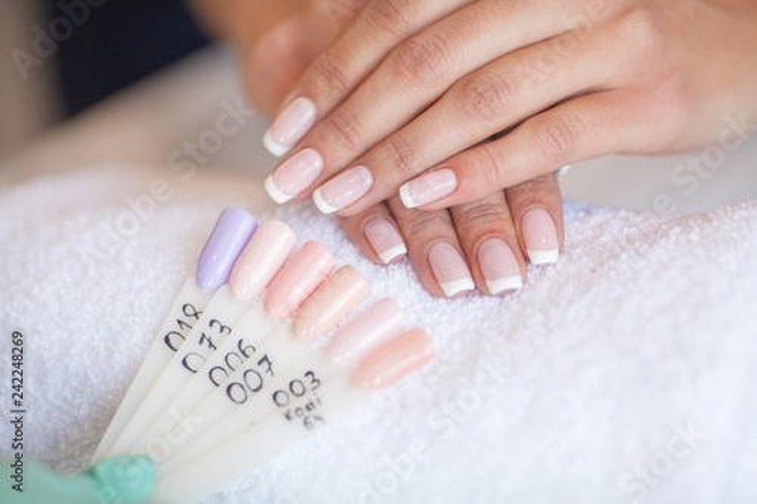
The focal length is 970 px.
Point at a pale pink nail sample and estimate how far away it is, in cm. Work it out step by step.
Location: (394, 360)
Endpoints: (353, 383), (430, 341)
Span in pixels = sqrt((430 - 353)^2 + (383 - 341)^2) = 88 px
True span ≈ 2.3 cm
Depth = focal length * true span / span in pixels = 970 * 2.3 / 88 = 25.4 cm
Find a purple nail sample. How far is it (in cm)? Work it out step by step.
Location: (224, 247)
Endpoints: (202, 288), (244, 211)
Span in pixels = sqrt((244 - 202)^2 + (288 - 211)^2) = 88 px
True span ≈ 2.5 cm
Depth = focal length * true span / span in pixels = 970 * 2.5 / 88 = 27.6 cm
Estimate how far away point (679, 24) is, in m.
0.328
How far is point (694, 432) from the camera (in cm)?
23.5
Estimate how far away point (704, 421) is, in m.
0.235
